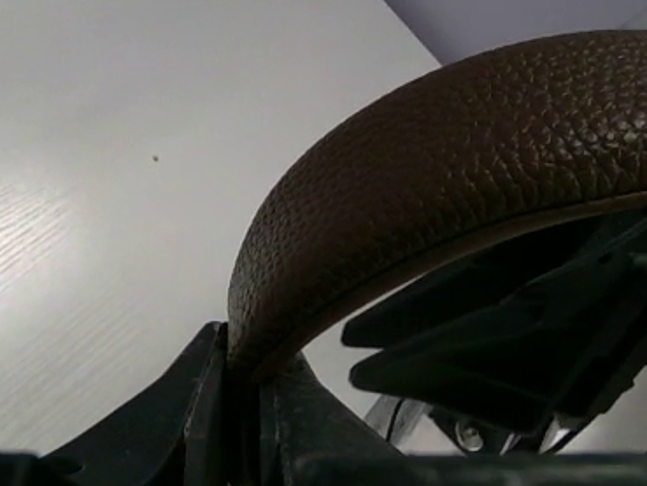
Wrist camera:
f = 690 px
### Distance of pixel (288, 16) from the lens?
70.0 centimeters from the camera.

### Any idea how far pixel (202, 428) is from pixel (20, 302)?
~39.1 centimeters

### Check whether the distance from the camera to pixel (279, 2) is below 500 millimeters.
No

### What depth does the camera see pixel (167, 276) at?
Roughly 50.1 centimeters.

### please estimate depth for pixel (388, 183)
Somewhere near 9.9 centimeters.

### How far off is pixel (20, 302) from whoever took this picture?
Roughly 43.3 centimeters.

